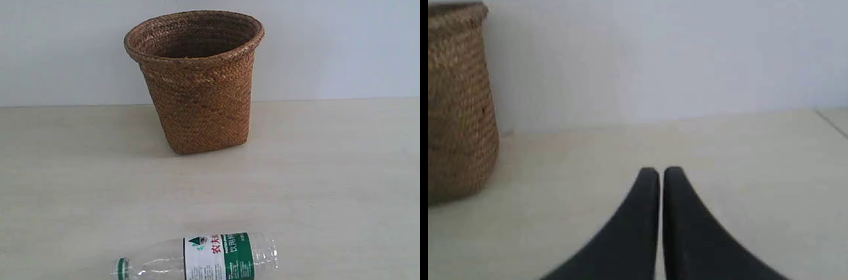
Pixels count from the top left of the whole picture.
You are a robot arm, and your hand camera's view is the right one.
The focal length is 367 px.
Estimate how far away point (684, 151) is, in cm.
61.5
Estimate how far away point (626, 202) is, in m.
0.092
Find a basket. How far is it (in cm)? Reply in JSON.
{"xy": [458, 103], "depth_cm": 47.9}
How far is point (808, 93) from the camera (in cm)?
70.9
